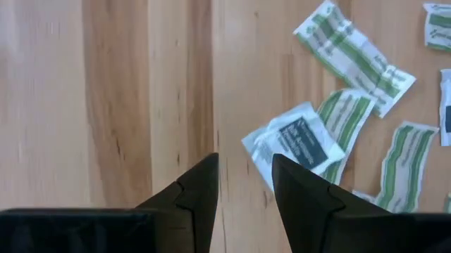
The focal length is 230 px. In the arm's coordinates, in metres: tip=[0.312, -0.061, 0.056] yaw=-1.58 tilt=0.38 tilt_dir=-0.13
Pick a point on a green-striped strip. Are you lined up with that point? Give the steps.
Green-striped strip: at (347, 120)
Spot straight below the gripper: (237, 157)
Offset right in the picture ≈ 0.079 m
Offset up in the picture ≈ 0.026 m
Picture right, in the arm's axes = (cos(yaw), sin(yaw)) = (cos(-1.58), sin(-1.58)) = (-0.009, -1.000)
Picture up, in the arm's axes = (-sin(yaw), cos(yaw)) = (1.000, -0.009)
Move = offset right × picture right + offset up × picture up = 0.079 × (-0.009, -1.000) + 0.026 × (1.000, -0.009) = (0.025, -0.079) m
Target = tip + move = (0.312, -0.061) + (0.025, -0.079) = (0.337, -0.140) m
Length of the move = √(0.025² + (-0.079)²) = 0.083 m
Lined up (within 0.02 m)? 0.083 ≥ 0.02, so no
